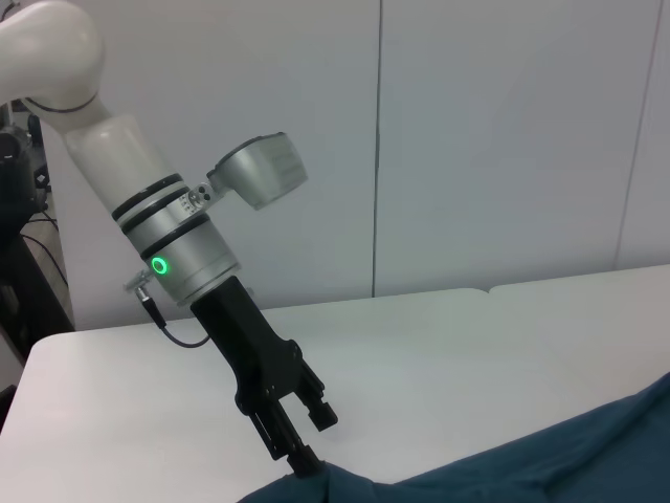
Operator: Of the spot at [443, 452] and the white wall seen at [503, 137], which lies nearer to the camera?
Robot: the spot at [443, 452]
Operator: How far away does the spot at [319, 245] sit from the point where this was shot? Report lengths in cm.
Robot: approximately 81.9 cm
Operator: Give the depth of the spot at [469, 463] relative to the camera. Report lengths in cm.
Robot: approximately 55.1 cm
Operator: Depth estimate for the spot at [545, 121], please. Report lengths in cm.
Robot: approximately 79.9 cm
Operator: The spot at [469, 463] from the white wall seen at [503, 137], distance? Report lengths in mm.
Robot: approximately 420 mm
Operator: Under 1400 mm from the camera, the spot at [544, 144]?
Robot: yes
